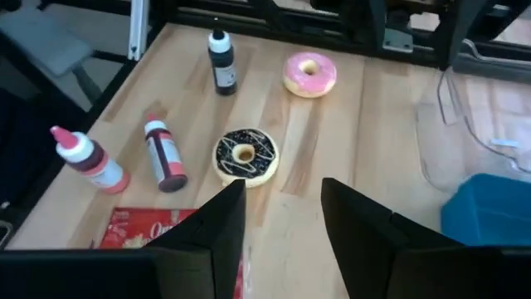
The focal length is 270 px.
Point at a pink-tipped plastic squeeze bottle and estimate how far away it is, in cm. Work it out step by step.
Position in the image: (84, 154)
Endpoints: (79, 170), (98, 144)
Size in the image = sqrt((98 - 79)^2 + (170 - 144)^2) = 32 px
True size ≈ 3.1 cm
Distance = focal length * true size / size in the image = 270 * 3.1 / 32 = 26.2 cm
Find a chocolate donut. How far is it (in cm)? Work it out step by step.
Position in the image: (246, 152)
Endpoints: (212, 158), (278, 158)
Size in the image = 278 - 212 = 66 px
True size ≈ 8.0 cm
Distance = focal length * true size / size in the image = 270 * 8.0 / 66 = 32.7 cm
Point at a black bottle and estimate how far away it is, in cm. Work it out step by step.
Position in the image: (220, 46)
Endpoints: (211, 64), (233, 60)
Size in the image = sqrt((233 - 211)^2 + (64 - 60)^2) = 22 px
True size ≈ 3.0 cm
Distance = focal length * true size / size in the image = 270 * 3.0 / 22 = 36.8 cm
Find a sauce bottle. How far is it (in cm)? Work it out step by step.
Position in the image: (172, 178)
Endpoints: (150, 156), (176, 148)
Size in the image = sqrt((176 - 150)^2 + (156 - 148)^2) = 27 px
True size ≈ 3.2 cm
Distance = focal length * true size / size in the image = 270 * 3.2 / 27 = 32.0 cm
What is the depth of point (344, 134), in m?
0.381
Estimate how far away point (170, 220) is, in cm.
30.2
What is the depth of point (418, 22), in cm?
48.4
